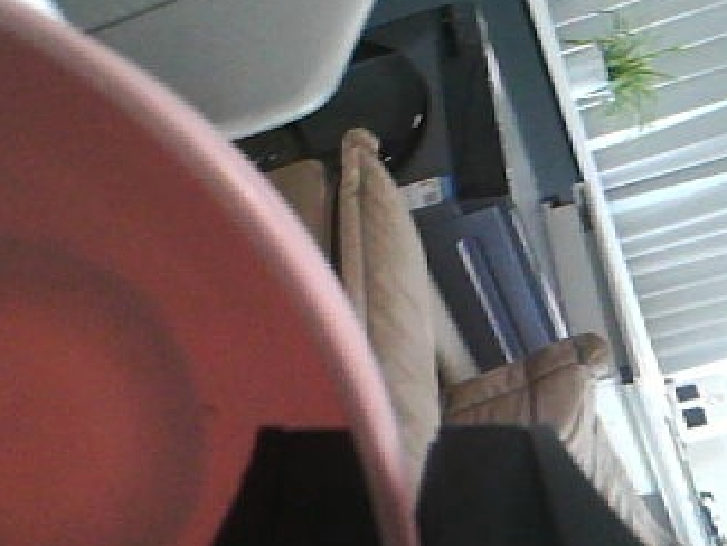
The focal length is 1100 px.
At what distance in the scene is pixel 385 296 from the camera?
1.48m

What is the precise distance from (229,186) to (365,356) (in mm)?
20

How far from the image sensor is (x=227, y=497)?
155 millimetres

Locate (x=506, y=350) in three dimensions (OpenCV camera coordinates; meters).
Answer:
(0.252, 0.135, 1.944)

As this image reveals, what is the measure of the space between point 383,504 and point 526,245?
1.77m

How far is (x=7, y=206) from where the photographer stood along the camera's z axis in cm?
15.0

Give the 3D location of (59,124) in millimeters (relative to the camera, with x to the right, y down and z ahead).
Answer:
(-38, -18, 136)

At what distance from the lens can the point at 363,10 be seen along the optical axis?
1.02m

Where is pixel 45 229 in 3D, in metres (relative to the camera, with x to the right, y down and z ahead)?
(-0.043, -0.006, 0.152)

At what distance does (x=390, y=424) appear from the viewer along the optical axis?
0.333ft

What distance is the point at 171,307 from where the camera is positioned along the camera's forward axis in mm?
152

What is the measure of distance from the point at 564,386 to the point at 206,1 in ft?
2.72

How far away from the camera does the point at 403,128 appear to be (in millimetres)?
1938

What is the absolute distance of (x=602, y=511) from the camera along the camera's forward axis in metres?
0.09

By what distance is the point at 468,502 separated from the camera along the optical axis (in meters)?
0.10

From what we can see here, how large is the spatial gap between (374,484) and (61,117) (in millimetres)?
64

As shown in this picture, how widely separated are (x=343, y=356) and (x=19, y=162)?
6.3 centimetres
